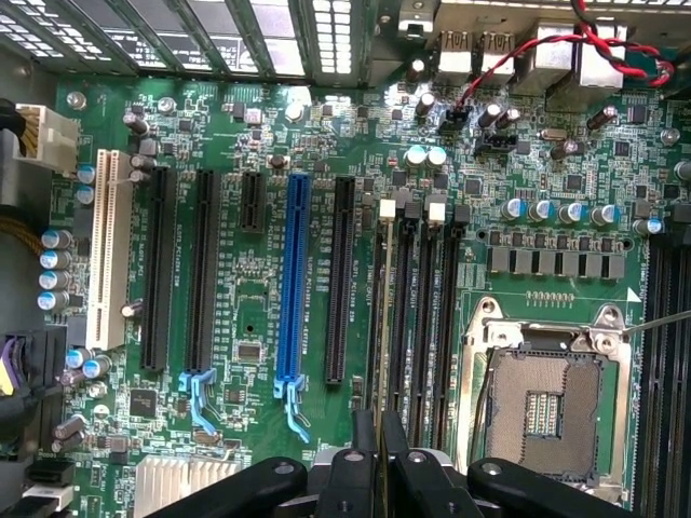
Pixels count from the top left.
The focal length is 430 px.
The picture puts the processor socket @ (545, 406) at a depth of 19.2 centimeters.
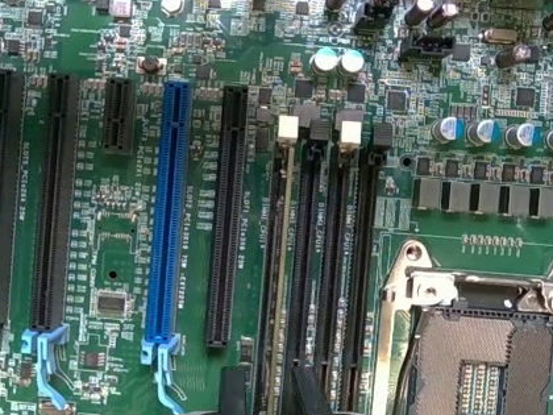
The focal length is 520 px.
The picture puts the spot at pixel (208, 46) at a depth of 18.5 centimeters.
